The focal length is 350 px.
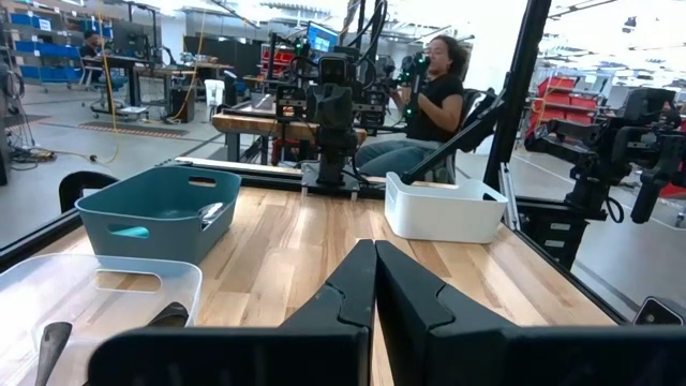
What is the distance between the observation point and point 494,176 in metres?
0.752

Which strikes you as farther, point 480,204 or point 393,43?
point 393,43

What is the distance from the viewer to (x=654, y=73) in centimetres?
409.1

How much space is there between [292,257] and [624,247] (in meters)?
3.423

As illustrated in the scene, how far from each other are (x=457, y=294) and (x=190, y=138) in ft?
16.035

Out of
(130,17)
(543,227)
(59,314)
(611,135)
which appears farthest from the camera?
(130,17)

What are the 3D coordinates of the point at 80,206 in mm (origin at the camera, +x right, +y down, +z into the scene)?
(-301, 12, 391)

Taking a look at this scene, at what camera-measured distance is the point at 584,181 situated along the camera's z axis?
2.537ft

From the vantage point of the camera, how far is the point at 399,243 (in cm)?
56.9

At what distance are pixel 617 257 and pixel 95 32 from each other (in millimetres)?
6428

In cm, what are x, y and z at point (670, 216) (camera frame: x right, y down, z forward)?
(337.5, 21.0, 356.5)

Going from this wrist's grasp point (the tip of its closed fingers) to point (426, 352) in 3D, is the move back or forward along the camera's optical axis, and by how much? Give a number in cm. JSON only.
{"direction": "back", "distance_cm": 4.9}

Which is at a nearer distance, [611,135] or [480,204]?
[480,204]

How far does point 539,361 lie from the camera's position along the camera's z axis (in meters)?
0.036

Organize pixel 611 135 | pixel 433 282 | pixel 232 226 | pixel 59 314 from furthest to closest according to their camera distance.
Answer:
pixel 611 135, pixel 232 226, pixel 59 314, pixel 433 282

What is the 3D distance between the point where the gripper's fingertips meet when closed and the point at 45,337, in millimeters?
322

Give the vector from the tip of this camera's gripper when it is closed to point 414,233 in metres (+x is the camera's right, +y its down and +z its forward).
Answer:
(0.105, 0.043, 0.472)

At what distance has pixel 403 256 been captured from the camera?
0.300 feet

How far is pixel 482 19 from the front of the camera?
4.003 metres

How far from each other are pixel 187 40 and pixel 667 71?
238.30 inches

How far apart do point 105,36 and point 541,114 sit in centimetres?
598.3

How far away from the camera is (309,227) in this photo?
1.939 ft

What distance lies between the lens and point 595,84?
4415 mm

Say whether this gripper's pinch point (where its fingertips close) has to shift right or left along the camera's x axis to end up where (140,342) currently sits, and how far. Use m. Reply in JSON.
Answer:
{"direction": "left", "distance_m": 0.030}

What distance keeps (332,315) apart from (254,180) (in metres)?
0.727

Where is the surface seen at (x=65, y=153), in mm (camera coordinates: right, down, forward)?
(-2794, -420, 3437)
